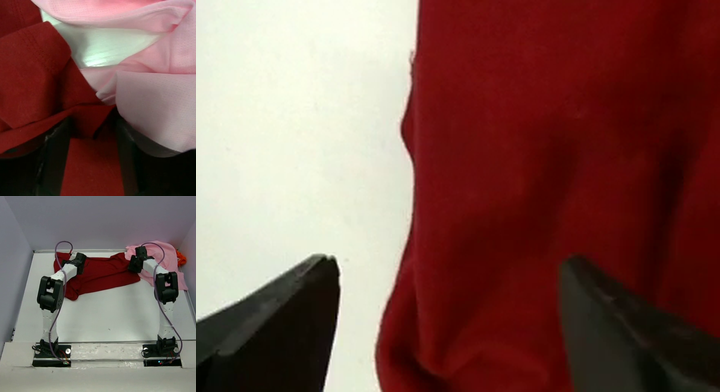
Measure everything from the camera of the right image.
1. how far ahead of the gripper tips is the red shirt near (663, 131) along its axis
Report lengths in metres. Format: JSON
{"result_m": 0.039}
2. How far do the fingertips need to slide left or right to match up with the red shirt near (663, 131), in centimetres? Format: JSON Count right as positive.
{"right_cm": 6.1}
